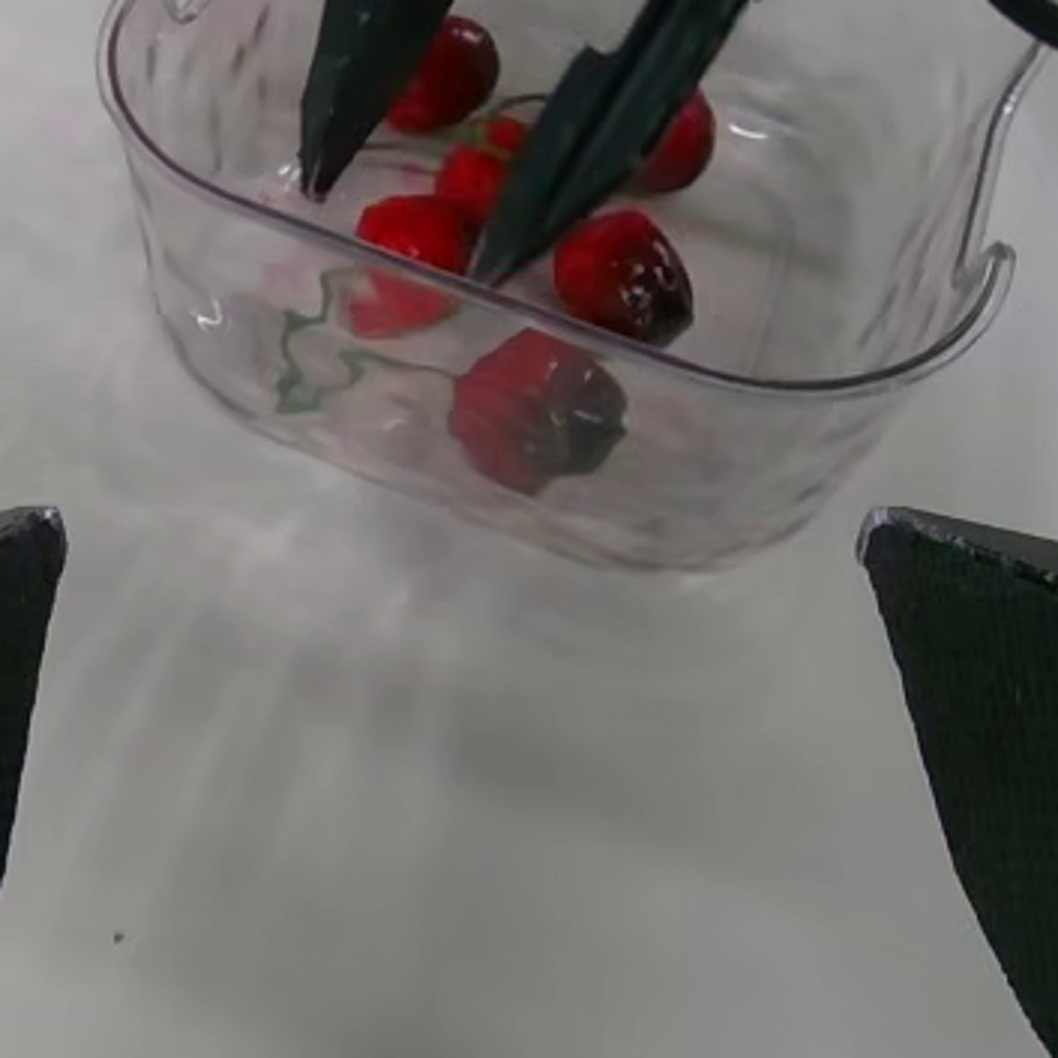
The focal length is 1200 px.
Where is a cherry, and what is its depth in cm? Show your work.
Position in the image: (457, 76)
Edges: (421, 133), (484, 28)
Apparent size = sqrt((484 - 421)**2 + (133 - 28)**2) = 122 px
Real size ~ 2.9 cm
Depth = focal length * real size / apparent size = 1200 * 2.9 / 122 = 28.5 cm
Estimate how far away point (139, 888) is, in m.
0.19
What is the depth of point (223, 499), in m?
0.23
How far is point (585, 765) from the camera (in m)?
0.20
